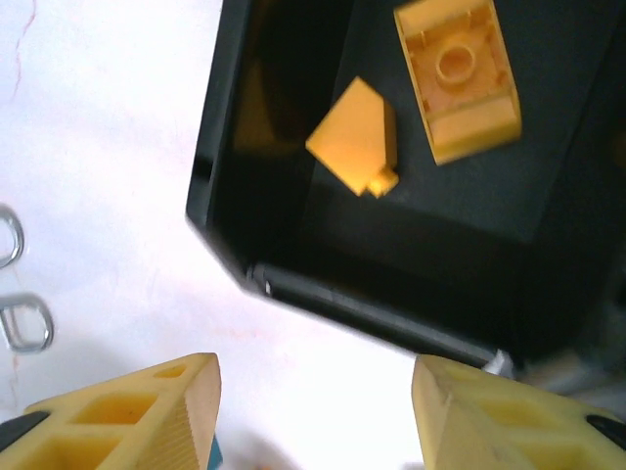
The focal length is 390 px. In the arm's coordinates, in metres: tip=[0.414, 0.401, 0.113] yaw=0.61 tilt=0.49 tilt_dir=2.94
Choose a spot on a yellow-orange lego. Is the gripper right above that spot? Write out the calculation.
Yellow-orange lego: at (451, 38)
Going straight down, the gripper lands at: (363, 311)
Offset right in the image ≈ 0.026 m
Offset up in the image ≈ 0.098 m
Image right, in the arm's axes = (cos(yaw), sin(yaw)) = (cos(0.61), sin(0.61)) = (0.820, 0.573)
Image up, in the arm's axes = (-sin(yaw), cos(yaw)) = (-0.573, 0.820)
Move = offset right × image right + offset up × image up = 0.026 × (0.820, 0.573) + 0.098 × (-0.573, 0.820) = (-0.035, 0.095) m
New position = tip + move = (0.414, 0.401) + (-0.035, 0.095) = (0.379, 0.496) m
Length of the move = √((-0.035)² + 0.095²) = 0.101 m
Lined up (within 0.02 m)? 0.101 ≥ 0.02, so no
